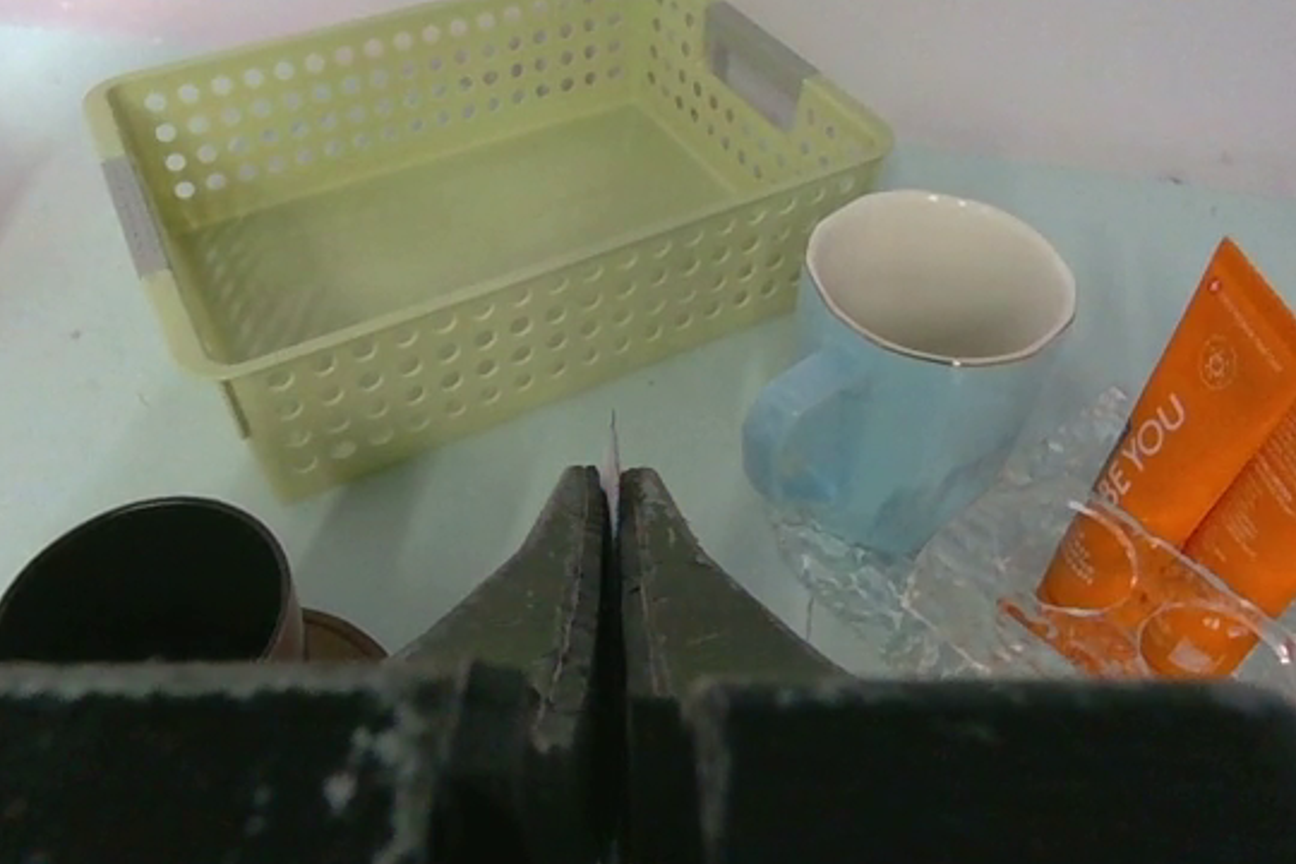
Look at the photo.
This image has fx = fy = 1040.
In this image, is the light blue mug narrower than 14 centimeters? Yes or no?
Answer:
yes
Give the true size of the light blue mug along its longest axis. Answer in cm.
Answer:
12.1 centimeters
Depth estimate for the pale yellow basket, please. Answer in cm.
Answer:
52.2 centimeters
